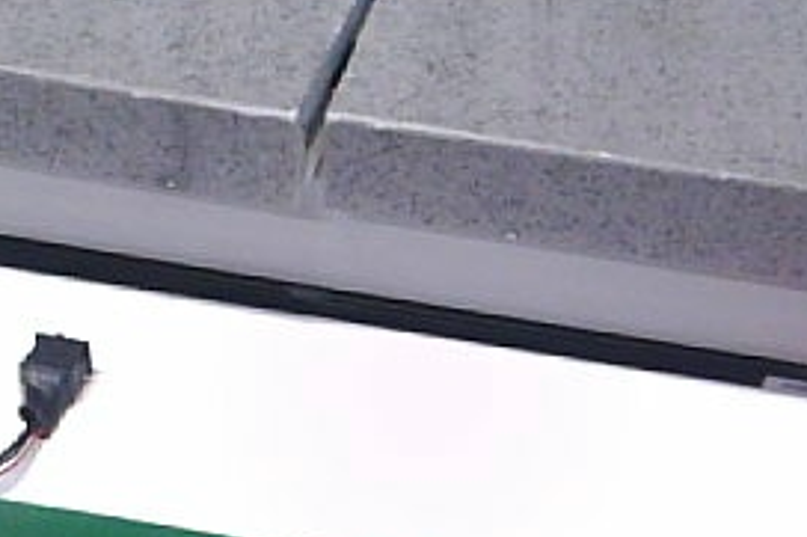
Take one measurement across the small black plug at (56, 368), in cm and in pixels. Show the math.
Physical size ~ 3.5 cm
Edges: (26, 421), (74, 339)
Size in pixels = sqrt((74 - 26)**2 + (421 - 339)**2) = 95 px
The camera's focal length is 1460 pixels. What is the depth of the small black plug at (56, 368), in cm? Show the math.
Distance from the camera = focal length * physical size / size in pixels = 1460 * 3.5 / 95 = 53.8 cm
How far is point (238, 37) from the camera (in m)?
0.523
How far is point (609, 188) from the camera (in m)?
0.487
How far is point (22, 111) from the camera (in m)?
0.509
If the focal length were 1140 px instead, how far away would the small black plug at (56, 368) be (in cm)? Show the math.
Distance from the camera = focal length * physical size / size in pixels = 1140 * 3.5 / 95 = 42.0 cm
